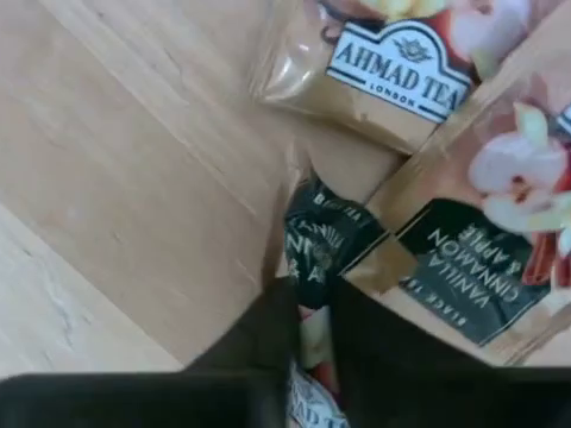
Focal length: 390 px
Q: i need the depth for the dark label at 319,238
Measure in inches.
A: 3.9 in.
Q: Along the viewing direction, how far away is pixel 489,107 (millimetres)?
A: 92 mm.
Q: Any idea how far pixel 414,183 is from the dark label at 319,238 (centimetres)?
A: 2.7 cm.
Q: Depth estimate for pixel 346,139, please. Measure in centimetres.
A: 10.3 cm.
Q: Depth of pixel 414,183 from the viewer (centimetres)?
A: 9.6 cm.
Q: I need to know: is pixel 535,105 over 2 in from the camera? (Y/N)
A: Y.
